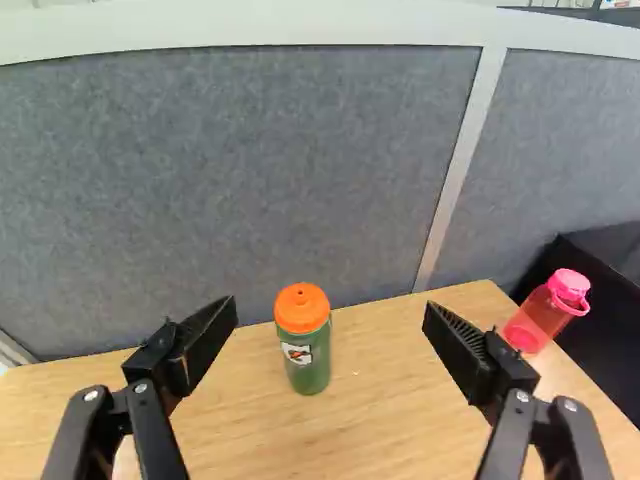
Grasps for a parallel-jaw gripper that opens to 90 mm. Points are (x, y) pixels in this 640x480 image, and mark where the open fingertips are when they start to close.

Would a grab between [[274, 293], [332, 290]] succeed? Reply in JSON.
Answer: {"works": false, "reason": "slips"}

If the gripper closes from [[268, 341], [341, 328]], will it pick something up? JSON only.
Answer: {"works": false, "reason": "slips"}

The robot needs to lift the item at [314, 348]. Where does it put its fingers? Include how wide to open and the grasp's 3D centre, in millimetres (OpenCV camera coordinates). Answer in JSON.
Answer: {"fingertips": [[267, 318], [336, 307]], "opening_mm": 90, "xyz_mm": [-33, 81, 307]}

